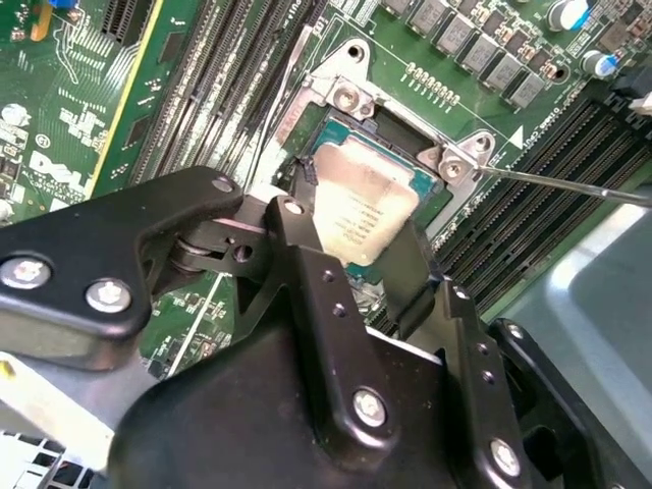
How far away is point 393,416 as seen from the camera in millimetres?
66

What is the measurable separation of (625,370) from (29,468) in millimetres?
279

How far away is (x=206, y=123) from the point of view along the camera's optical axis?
14.4cm

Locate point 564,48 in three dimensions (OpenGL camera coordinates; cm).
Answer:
(7.9, 6.3, -13.1)

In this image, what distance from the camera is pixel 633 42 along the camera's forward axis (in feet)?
0.43

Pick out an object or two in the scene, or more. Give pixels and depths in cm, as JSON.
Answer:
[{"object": "cpu", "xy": [368, 195], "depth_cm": 15.2}, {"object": "open motherboard socket", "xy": [351, 99], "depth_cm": 13.7}, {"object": "thin lever rod", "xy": [572, 184], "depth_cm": 11.0}]

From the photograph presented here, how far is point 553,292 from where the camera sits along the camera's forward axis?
0.559 ft

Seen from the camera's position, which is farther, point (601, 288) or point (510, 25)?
point (601, 288)

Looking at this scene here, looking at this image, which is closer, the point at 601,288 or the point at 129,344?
the point at 129,344

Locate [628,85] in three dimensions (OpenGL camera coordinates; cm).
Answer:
(9.2, 4.7, -12.1)

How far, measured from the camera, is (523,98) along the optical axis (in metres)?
0.13

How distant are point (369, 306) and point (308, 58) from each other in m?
0.11

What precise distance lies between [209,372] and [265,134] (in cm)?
10.1

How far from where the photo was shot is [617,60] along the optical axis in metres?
0.13

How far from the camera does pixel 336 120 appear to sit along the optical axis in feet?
0.46

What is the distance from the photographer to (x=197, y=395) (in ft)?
0.20

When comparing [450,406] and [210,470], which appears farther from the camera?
[450,406]

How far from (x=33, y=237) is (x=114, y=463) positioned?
0.04 metres
